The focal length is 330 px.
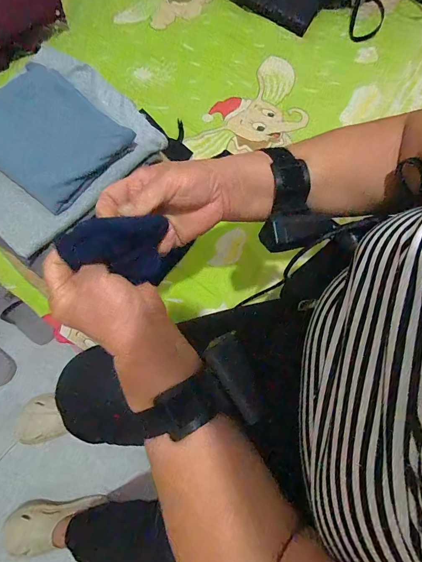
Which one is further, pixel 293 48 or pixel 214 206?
pixel 293 48

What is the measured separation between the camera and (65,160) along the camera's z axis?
1.425 ft

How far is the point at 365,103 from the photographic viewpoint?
667 mm

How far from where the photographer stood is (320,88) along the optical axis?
2.292 feet

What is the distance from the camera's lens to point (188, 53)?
2.426 ft

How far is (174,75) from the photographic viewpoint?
724mm

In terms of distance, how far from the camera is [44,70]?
18.26 inches

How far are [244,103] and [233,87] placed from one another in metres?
0.060

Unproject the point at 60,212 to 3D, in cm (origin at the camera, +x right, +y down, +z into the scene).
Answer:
(-20.0, -9.3, 43.1)

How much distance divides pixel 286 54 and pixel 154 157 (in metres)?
0.469

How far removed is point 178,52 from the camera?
74.1cm

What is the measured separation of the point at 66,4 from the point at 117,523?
1.311m

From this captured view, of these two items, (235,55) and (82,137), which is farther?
(235,55)

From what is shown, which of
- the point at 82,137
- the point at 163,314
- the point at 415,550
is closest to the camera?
the point at 415,550

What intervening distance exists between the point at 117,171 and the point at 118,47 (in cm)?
50.4

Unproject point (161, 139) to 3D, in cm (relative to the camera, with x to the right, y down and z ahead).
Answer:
(-7.7, -21.6, 49.2)

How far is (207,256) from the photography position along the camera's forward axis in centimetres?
55.3

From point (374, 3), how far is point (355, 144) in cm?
72.4

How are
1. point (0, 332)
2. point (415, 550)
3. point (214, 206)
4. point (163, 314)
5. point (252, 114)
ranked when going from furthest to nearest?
point (0, 332) > point (252, 114) > point (214, 206) > point (163, 314) > point (415, 550)

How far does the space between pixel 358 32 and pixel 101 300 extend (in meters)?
0.960

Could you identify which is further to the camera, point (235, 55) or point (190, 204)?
point (235, 55)

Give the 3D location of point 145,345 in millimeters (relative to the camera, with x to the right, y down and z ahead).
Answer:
(-52, 50, 260)

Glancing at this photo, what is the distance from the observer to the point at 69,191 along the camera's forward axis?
0.431m
